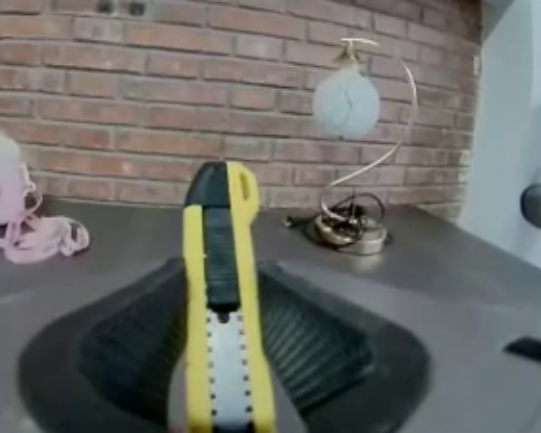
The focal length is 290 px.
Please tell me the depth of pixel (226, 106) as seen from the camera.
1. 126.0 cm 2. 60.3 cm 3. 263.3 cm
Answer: 2
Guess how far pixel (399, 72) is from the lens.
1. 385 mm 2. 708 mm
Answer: 2
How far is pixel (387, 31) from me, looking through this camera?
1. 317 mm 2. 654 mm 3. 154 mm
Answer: 2
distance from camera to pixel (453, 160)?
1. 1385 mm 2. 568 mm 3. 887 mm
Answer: 3
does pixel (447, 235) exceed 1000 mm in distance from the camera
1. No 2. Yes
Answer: 1
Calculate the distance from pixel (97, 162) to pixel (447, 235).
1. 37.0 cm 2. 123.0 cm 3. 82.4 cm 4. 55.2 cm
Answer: 3
